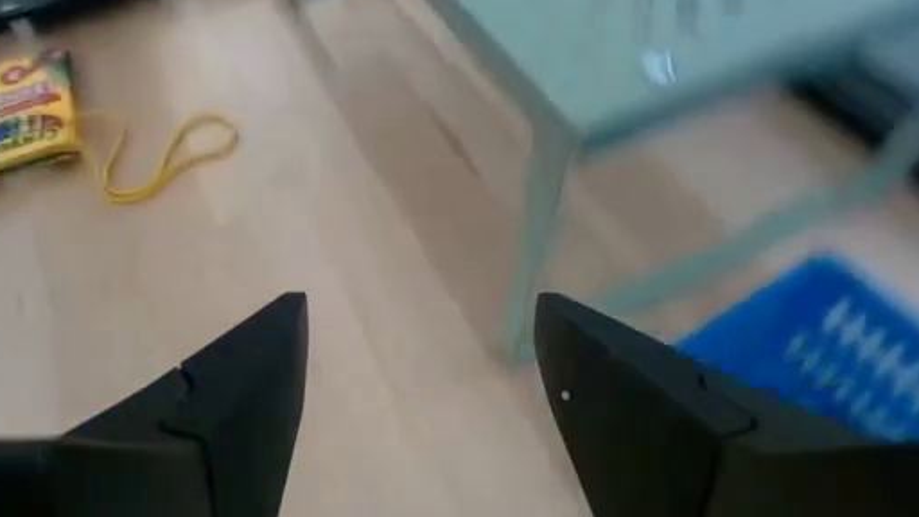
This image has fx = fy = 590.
Sorting detections by x ascending, would the blue basket near (817,340) come before or after an object sitting exactly at the image centre? Answer in JSON.
=> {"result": "after"}
Does hugging the left side of the frame give less or more clearance from the small yellow box near (15,99) than hugging the right side? Answer in JSON.
=> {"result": "less"}
If every pixel's y were replaced by height minus y, which side would the blue basket near (817,340) land on, right or left? Answer in JSON.
=> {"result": "right"}
Which side of the photo is the small yellow box near (15,99) on, right or left? Answer in JSON.
=> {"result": "left"}
